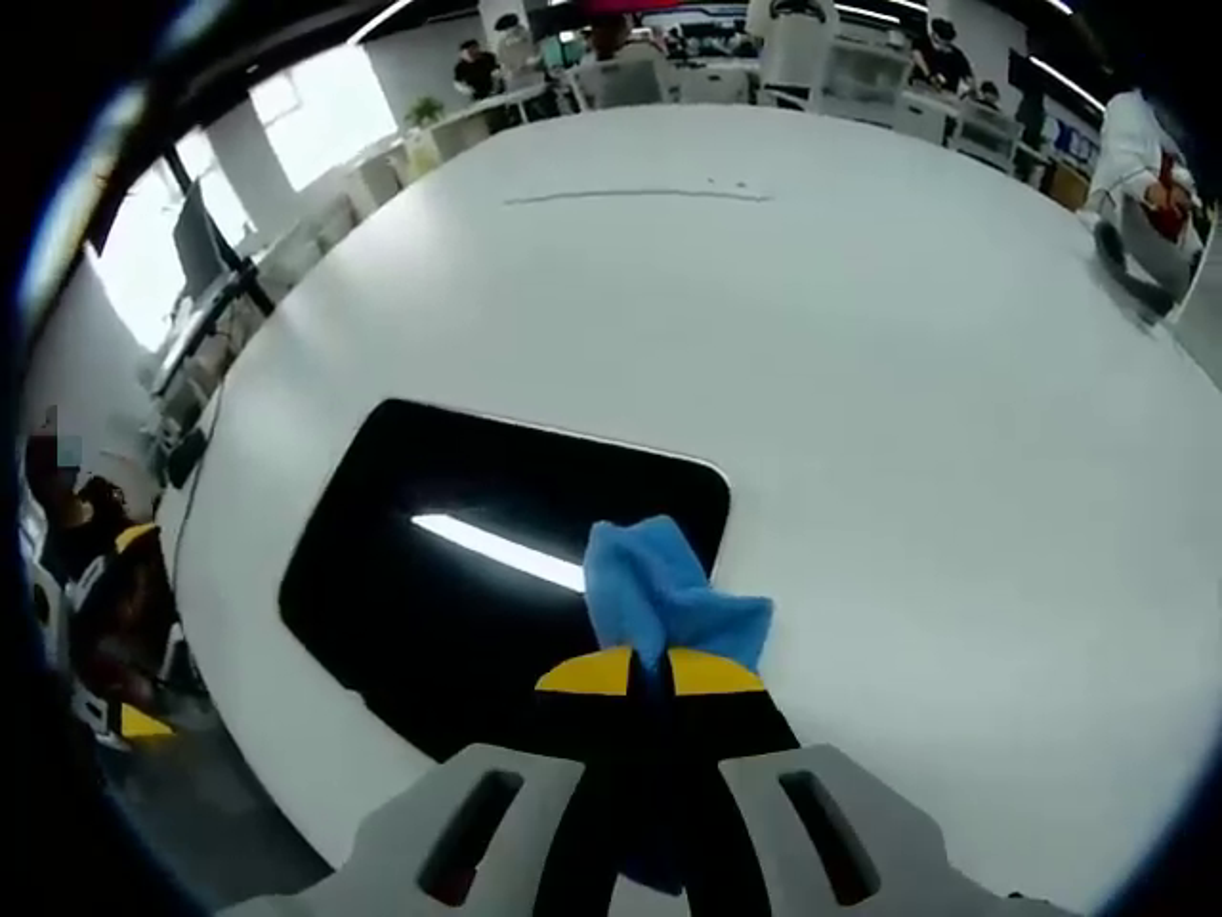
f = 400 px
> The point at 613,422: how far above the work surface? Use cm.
Approximately 0.0cm
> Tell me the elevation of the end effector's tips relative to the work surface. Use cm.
Approximately 1.6cm
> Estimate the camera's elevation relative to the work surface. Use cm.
Approximately 15.4cm
